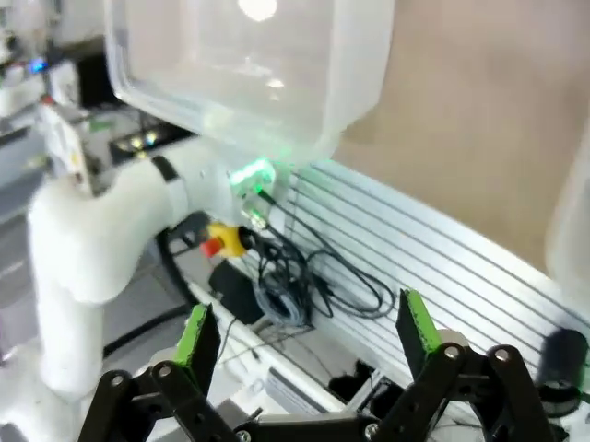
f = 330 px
| the surface at column 108, row 203 distance from the basket near column 250, row 75 | 25.0 centimetres |
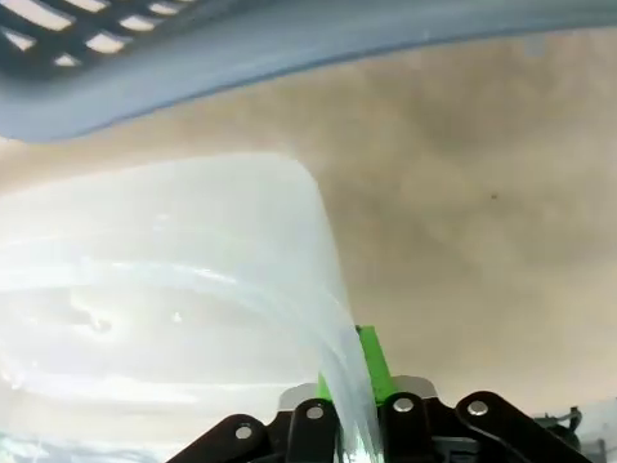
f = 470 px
| the surface at column 582, row 116 distance from the surface at column 379, row 256 | 10.6 centimetres |
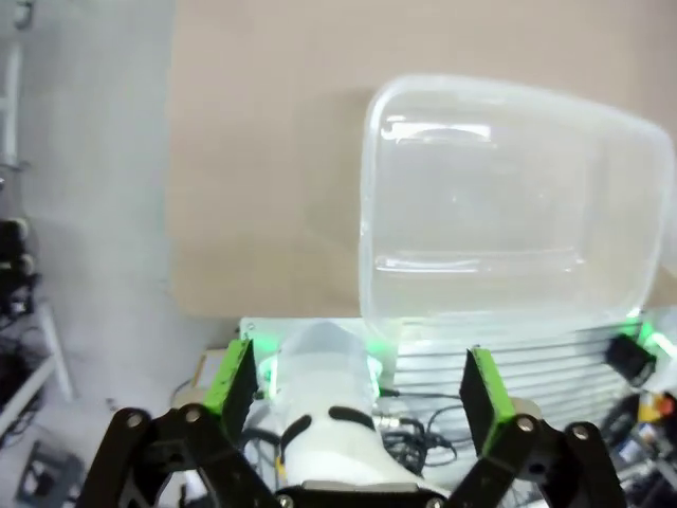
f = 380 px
| the surface at column 502, row 448 distance from the basket near column 508, row 202 | 35.0 centimetres |
